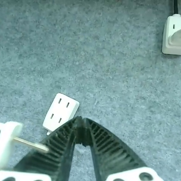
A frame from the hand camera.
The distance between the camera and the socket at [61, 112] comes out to 21.8 cm.
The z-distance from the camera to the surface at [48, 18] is 29.0 cm.
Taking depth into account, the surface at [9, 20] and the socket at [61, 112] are 19.9 cm apart.
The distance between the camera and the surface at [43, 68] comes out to 26.4 cm.
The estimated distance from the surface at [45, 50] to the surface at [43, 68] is 3.2 cm.
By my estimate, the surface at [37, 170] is 8.0 cm from the camera.
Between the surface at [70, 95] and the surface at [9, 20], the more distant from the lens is the surface at [9, 20].
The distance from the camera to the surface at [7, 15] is 30.5 cm.
